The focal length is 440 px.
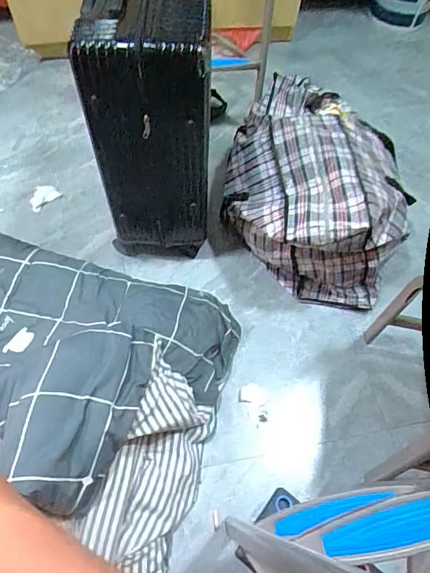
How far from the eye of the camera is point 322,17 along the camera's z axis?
6.633ft

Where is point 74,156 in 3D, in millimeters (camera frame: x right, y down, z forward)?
(-475, -443, 1479)

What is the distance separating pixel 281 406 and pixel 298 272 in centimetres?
36.9

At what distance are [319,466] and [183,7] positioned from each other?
3.352 feet

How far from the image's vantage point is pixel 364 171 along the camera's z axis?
108.6cm

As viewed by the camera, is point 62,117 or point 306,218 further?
point 62,117

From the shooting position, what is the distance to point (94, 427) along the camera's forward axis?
0.843 metres

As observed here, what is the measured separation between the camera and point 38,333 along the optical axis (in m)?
1.053

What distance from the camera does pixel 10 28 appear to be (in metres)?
1.758

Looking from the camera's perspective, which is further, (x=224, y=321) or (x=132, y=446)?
(x=224, y=321)

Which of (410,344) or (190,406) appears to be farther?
(410,344)

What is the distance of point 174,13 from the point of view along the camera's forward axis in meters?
0.853

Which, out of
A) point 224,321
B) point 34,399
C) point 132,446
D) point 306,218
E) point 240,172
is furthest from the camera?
point 240,172

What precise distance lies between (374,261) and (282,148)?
38.6 cm

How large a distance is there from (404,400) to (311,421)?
242mm

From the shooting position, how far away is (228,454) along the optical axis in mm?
1016

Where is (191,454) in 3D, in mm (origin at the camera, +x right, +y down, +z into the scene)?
(-53, 374, 973)

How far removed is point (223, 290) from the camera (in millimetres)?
1246

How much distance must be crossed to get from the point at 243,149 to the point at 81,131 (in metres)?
0.638

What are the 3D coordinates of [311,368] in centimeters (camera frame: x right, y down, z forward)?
(25.2, 21.6, 114.3)

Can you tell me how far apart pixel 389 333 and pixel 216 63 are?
98.4 cm

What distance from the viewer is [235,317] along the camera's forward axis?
1.185m

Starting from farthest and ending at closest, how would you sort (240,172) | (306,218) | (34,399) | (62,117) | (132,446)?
1. (62,117)
2. (240,172)
3. (306,218)
4. (132,446)
5. (34,399)
